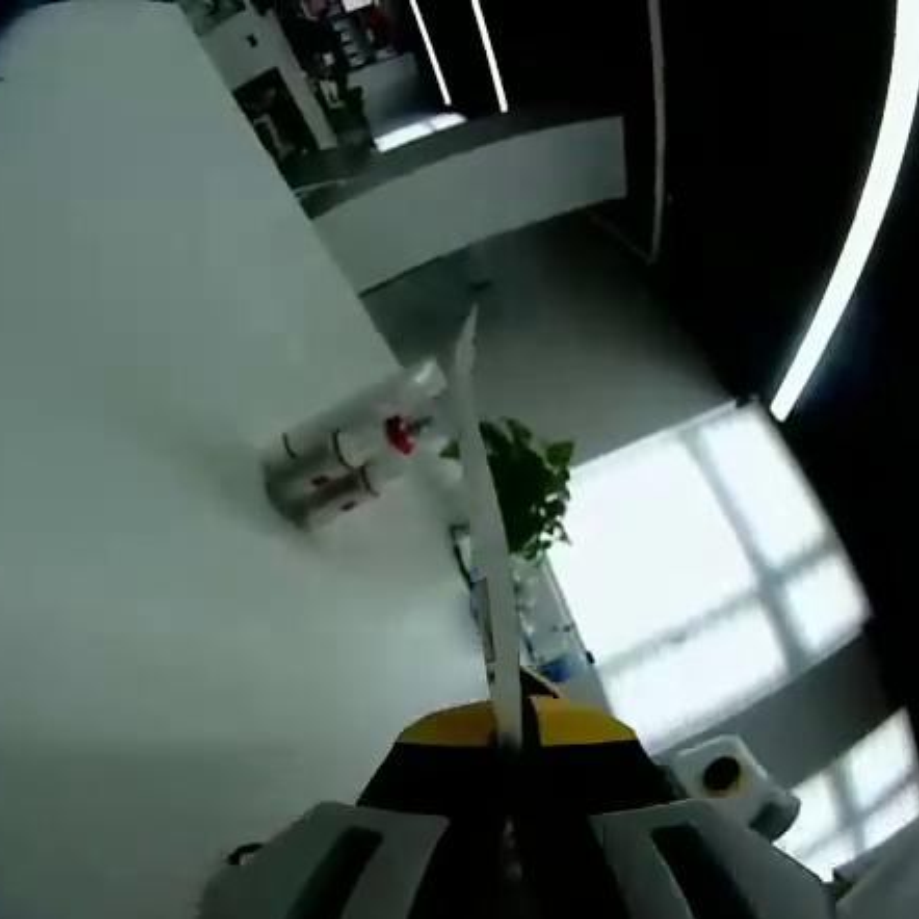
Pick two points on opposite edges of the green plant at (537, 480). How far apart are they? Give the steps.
True size ≈ 32.7 cm
Edges: (525, 427), (552, 541)
Size in pixels = sqrt((552 - 525)^2 + (541 - 427)^2) = 117 px
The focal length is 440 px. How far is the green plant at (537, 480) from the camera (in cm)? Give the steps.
Depth = focal length * true size / size in pixels = 440 * 32.7 / 117 = 123.0 cm
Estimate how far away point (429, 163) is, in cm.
205.9
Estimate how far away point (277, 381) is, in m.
0.450
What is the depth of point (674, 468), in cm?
258.4
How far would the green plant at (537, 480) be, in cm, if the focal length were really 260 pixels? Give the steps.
Depth = focal length * true size / size in pixels = 260 * 32.7 / 117 = 72.7 cm
